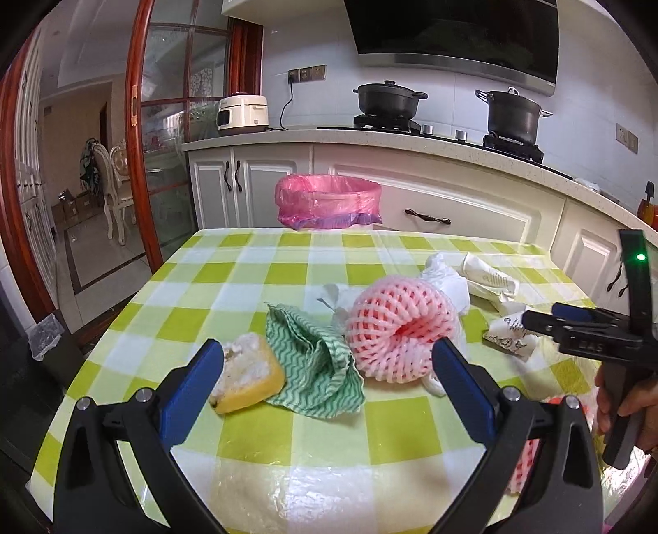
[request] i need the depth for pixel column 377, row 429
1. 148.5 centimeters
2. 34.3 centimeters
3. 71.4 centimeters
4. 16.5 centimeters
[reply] 4. 16.5 centimeters
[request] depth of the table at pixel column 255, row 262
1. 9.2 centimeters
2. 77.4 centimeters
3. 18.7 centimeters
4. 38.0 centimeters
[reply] 4. 38.0 centimeters
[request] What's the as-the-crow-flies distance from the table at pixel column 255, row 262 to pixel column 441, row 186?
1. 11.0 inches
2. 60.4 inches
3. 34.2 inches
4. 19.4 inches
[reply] 4. 19.4 inches
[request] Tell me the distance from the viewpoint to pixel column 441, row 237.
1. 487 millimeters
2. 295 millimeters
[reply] 1. 487 millimeters
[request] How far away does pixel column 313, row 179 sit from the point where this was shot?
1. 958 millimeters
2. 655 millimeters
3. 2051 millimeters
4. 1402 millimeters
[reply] 2. 655 millimeters
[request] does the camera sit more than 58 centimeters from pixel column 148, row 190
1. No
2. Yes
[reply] 2. Yes
